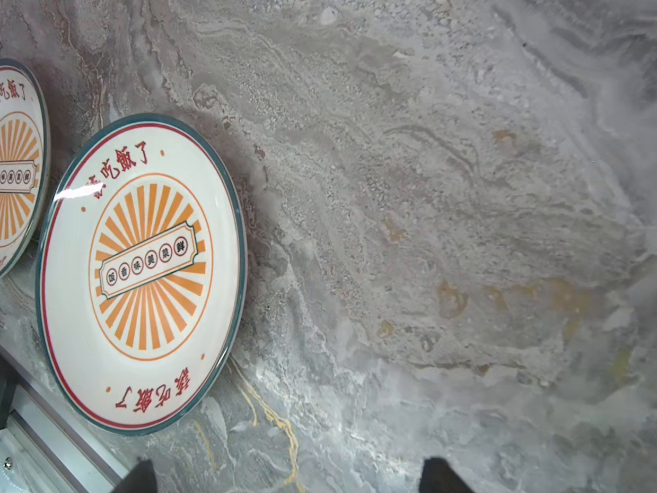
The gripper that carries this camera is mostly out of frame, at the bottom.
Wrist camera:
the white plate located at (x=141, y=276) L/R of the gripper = left
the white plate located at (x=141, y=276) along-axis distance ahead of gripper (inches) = 7
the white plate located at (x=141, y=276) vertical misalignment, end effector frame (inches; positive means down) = 1
